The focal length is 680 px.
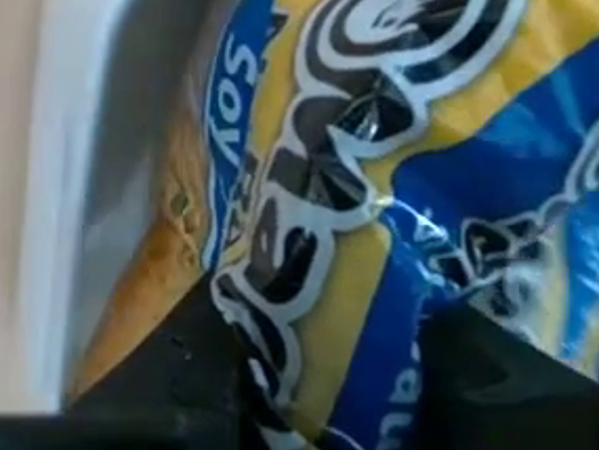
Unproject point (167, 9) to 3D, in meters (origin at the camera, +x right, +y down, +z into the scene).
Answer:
(-0.031, -0.051, 0.156)

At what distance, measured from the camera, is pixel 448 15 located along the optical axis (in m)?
0.078

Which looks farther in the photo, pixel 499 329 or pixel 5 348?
pixel 5 348

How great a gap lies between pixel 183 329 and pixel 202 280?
0.014 metres

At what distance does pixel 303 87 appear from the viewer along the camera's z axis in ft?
0.271

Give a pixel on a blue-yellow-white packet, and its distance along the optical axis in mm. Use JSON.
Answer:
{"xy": [532, 104], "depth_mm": 75}

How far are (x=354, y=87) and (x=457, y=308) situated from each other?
2.8 centimetres

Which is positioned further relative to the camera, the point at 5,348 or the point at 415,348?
the point at 5,348

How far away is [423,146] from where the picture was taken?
7.5 centimetres

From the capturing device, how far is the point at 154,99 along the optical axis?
0.549 feet

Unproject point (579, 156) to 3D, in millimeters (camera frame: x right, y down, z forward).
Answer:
(30, -8, 78)

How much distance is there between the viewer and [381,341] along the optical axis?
7.6 cm

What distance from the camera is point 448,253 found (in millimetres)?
79

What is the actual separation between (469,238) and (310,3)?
3.7cm

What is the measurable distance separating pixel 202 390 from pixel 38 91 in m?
0.114

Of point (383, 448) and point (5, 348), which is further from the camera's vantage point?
point (5, 348)

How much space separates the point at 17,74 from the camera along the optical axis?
0.496 ft

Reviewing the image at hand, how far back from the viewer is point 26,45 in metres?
0.150
